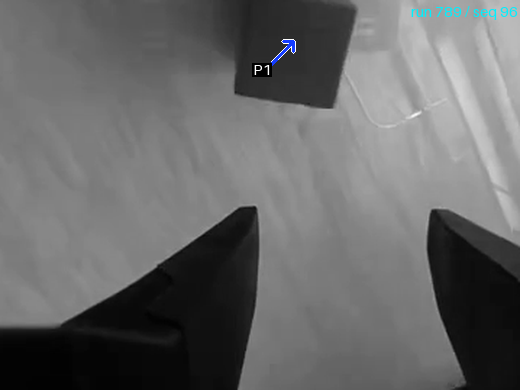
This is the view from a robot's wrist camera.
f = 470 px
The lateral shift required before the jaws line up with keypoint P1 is 13 mm to the left.
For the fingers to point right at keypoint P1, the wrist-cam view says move up.
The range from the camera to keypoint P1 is 134 mm.
